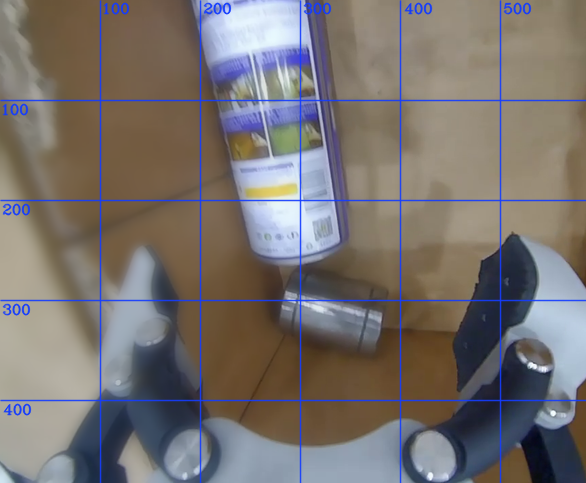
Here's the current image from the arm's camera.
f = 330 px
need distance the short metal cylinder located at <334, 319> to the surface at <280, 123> roughly 12.7 centimetres
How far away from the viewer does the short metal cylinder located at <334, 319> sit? roughly 21.2 centimetres
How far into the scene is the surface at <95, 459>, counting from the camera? roughly 7.3 centimetres
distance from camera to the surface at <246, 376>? roughly 21.6 centimetres
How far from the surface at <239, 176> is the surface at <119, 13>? roughly 8.6 centimetres
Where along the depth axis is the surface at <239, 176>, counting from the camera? roughly 18.1 centimetres
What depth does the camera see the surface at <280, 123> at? roughly 15.8 centimetres
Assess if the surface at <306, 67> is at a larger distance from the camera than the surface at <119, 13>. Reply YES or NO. YES
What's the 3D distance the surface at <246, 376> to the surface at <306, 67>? roughly 18.8 centimetres
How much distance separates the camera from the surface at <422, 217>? roughly 21.5 centimetres
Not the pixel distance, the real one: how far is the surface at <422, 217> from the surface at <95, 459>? roughly 20.4 centimetres
